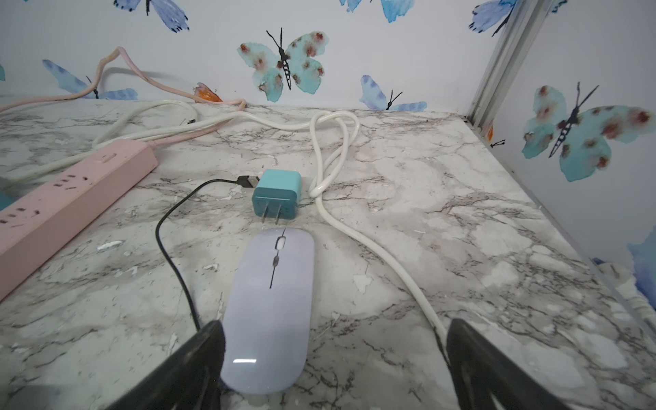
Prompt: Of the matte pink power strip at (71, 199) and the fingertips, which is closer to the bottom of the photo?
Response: the fingertips

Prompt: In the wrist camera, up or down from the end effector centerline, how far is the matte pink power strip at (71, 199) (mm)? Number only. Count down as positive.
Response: -3

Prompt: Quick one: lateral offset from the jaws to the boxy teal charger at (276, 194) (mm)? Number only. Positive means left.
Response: +52

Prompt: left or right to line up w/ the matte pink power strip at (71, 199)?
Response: left

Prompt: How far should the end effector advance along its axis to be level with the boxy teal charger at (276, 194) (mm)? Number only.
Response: 134

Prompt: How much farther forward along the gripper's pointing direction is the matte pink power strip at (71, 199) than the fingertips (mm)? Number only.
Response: 114

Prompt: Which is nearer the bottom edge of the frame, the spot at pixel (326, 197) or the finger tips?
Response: the finger tips

